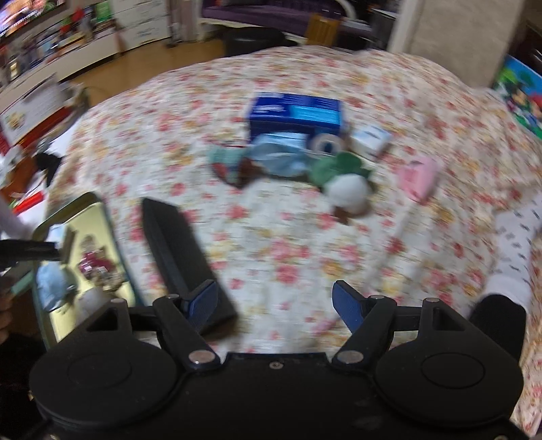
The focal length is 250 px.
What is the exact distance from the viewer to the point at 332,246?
294 mm

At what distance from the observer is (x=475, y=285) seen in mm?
274

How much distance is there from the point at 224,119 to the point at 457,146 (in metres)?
0.510

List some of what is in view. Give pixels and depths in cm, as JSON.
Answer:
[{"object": "quilt", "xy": [288, 254], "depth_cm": 28.9}]

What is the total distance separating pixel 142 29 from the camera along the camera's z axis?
1.666m

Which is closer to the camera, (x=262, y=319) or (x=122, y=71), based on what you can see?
(x=262, y=319)

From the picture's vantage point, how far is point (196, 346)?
0.196ft

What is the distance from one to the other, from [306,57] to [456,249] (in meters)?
0.649

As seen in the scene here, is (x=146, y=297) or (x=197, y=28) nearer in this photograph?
(x=146, y=297)

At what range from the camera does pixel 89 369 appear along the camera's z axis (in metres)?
0.041

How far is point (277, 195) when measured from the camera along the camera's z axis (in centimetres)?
33.6

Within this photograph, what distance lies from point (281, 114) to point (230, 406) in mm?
376

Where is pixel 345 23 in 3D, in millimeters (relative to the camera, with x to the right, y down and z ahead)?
(406, -1203, 1123)

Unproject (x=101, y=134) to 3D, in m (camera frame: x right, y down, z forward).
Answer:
(-0.381, -0.194, 0.424)

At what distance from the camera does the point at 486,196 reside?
363 millimetres

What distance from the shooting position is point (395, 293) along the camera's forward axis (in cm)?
26.0

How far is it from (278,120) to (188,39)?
90.52 inches

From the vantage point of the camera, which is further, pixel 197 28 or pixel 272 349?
pixel 197 28
